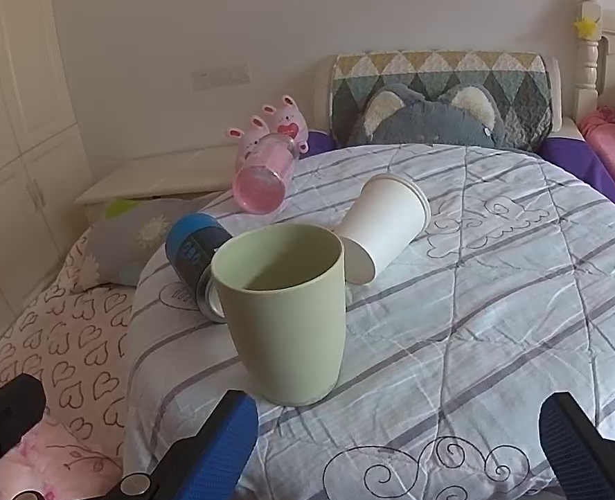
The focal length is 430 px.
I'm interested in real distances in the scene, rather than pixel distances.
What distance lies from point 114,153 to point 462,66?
5.505 ft

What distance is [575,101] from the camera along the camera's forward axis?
44.37 inches

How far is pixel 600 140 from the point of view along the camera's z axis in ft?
3.238

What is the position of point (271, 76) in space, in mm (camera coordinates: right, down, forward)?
(-159, -652, 1529)

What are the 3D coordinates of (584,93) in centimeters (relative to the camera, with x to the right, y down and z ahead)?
(84.8, -53.1, 109.3)

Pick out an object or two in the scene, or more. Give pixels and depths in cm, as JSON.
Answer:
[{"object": "tabletop", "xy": [507, 296], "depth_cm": 31.5}, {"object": "plain white paper cup", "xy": [386, 219], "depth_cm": 36.9}, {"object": "pale green cup", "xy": [286, 317], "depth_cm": 22.6}]

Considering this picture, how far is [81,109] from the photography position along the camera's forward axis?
6.312 feet

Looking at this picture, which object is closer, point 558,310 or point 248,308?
point 248,308

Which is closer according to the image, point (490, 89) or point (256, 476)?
point (256, 476)

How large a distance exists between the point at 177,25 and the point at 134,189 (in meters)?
0.678

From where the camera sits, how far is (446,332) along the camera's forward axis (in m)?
0.303

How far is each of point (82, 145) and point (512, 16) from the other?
2.068m

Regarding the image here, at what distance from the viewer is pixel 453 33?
1216 millimetres

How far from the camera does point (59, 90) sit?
72.28 inches

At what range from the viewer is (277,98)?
1.571 meters

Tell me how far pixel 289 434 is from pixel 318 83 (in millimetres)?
1233

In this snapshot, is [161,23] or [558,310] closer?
[558,310]

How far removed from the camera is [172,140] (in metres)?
1.842
